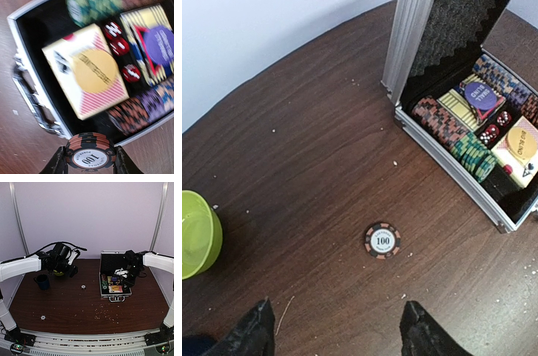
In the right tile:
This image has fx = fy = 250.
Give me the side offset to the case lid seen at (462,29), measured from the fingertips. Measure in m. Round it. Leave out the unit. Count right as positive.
+0.16
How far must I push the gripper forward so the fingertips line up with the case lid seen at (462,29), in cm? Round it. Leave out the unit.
25
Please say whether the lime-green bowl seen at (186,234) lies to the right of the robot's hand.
nope
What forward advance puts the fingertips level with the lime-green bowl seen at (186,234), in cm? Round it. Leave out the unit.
18
